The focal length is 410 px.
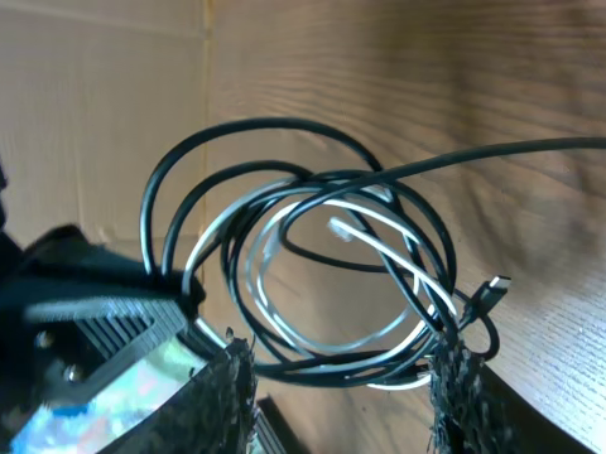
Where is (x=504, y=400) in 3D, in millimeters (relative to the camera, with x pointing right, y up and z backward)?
(32, -28, -63)

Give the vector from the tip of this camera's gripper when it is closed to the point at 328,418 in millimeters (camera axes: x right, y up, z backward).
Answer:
(22, -181, -364)

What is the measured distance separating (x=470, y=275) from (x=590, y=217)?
8.8cm

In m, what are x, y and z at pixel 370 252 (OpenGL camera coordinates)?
(0.062, -0.023, -0.367)

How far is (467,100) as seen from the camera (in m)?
0.260

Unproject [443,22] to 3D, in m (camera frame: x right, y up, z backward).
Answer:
(0.097, 0.141, -0.272)

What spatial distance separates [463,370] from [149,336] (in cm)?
14.3

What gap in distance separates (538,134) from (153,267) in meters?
0.213

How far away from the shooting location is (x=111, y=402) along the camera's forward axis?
917mm

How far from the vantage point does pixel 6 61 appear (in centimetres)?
64.7

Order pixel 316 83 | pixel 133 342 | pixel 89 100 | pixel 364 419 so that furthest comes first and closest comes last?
pixel 89 100 → pixel 316 83 → pixel 364 419 → pixel 133 342

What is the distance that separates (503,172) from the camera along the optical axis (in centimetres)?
24.0

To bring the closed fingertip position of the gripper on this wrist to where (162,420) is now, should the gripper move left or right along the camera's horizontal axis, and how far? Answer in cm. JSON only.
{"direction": "left", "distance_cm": 2.9}

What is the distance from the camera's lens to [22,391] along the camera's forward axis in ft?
0.611

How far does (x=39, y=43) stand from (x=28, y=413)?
65.6 cm

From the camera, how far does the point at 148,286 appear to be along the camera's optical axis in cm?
18.2

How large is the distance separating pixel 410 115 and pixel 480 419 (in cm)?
27.7

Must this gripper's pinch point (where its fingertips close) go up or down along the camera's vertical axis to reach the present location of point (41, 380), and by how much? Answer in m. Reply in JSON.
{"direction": "down", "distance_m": 0.032}

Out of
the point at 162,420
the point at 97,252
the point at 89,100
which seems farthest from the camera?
the point at 89,100

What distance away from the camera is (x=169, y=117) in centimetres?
76.8

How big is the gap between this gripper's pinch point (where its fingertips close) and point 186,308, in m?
0.102

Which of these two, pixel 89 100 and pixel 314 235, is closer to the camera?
pixel 314 235

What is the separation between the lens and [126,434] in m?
0.063

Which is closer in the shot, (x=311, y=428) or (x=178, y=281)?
(x=178, y=281)

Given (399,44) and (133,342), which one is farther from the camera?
(399,44)

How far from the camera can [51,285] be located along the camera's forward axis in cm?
18.5

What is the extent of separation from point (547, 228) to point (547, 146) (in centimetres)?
4.6
